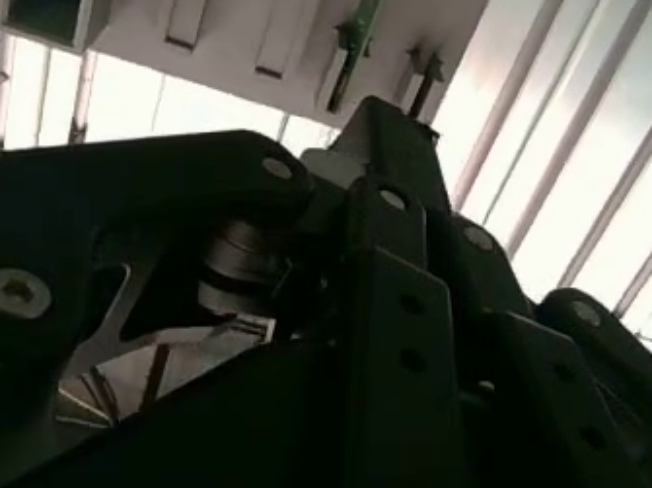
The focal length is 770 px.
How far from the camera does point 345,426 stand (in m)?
0.076

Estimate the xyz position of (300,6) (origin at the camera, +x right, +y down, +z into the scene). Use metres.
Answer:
(-0.011, -0.104, 0.332)

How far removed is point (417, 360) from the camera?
3.50 inches

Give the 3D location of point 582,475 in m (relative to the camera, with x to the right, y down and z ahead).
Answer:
(0.027, 0.024, 0.081)

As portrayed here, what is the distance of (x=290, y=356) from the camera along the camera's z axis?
0.295ft

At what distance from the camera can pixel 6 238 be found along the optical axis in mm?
81

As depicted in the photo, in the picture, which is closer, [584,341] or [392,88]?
[584,341]

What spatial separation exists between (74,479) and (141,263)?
0.131 feet

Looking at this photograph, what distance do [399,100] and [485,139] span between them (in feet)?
0.208

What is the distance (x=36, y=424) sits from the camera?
77mm

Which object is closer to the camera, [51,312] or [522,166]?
[51,312]

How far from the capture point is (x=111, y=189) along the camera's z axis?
0.312 feet

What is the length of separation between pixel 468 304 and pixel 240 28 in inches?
10.35

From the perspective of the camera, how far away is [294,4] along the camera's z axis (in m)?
0.332

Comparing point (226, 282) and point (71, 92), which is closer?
point (226, 282)

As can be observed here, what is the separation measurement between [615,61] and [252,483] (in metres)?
0.341

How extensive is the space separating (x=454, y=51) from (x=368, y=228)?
0.857 feet

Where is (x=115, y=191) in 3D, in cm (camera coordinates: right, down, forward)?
(-2.6, -0.7, 9.5)

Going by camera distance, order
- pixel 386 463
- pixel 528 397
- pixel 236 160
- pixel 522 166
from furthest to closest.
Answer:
pixel 522 166 → pixel 236 160 → pixel 528 397 → pixel 386 463

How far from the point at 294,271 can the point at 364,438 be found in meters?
0.046

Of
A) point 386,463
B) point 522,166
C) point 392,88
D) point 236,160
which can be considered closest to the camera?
point 386,463

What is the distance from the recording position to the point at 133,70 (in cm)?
37.0

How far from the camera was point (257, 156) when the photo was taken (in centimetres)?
11.7
